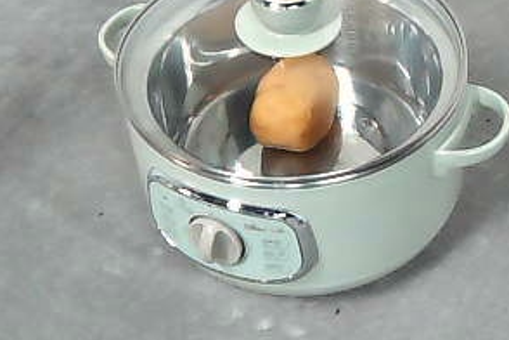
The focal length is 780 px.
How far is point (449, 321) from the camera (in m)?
0.566
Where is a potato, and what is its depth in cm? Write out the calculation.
Position in the image: (291, 101)
Endpoints: (256, 96), (336, 109)
Apparent size = √((336 − 256)² + (109 − 96)²) = 81 px
Real size ≈ 6.0 cm
Depth = focal length × real size / apparent size = 780 × 6.0 / 81 = 57.8 cm
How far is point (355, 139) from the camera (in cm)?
63.7
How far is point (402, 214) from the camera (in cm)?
51.9
